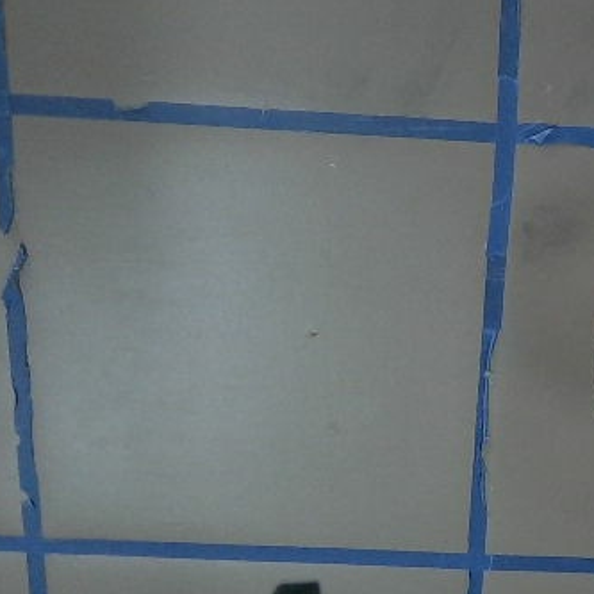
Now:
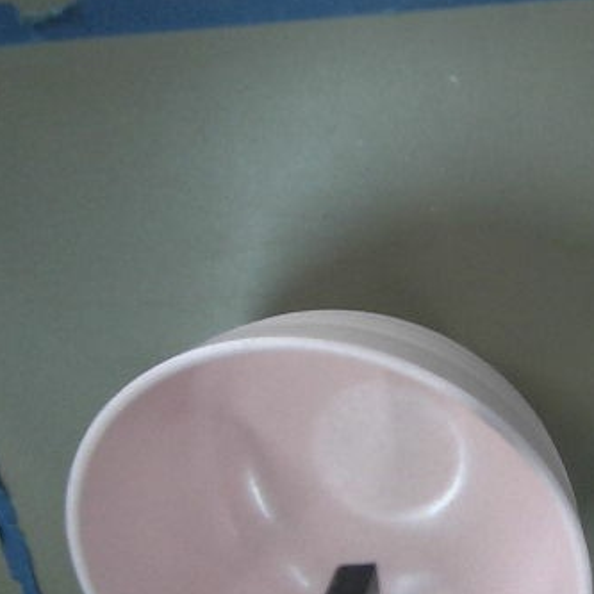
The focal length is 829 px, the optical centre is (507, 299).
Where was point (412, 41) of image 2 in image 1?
[315, 146]
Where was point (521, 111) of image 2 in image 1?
[363, 184]
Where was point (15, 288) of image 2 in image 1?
[71, 246]
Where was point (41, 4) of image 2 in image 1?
[128, 102]
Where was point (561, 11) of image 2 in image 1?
[385, 141]
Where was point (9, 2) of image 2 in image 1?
[111, 99]
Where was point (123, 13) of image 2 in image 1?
[171, 113]
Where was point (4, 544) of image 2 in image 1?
[16, 408]
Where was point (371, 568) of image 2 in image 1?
on the gripper
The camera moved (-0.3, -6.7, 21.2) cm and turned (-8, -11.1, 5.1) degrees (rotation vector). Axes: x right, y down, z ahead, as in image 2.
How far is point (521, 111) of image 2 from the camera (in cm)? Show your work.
In image 1: (363, 184)
Lens distortion: small
Without the rotation = (363, 184) rotated by (8, 11.1, -5.1) degrees = (508, 72)
Parallax in y = 72 - 111 = -39 px
Pixels from centre = 72 - 299 = -227 px
Depth = (focal length * move down - pixels from centre * move ahead) / parallax = (829 * (-6.7) - (-227) * 21.2) / (-39) = (-5554.3 - (-4812.4)) / (-39) = -741.9 / (-39) = 19.0 cm
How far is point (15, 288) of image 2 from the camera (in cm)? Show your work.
In image 1: (71, 246)
Lens distortion: small
Without the rotation = (71, 246) rotated by (8, 11.1, -5.1) degrees = (247, 167)
Parallax in x = 247 - 15 = 232 px
Pixels from centre = 247 - 507 = -260 px
Depth = (focal length * move right - pixels from centre * move ahead) / parallax = (829 * (-0.3) - (-260) * 21.2) / 232 = (-248.7 - (-5512)) / 232 = 5263.3 / 232 = 22.7 cm
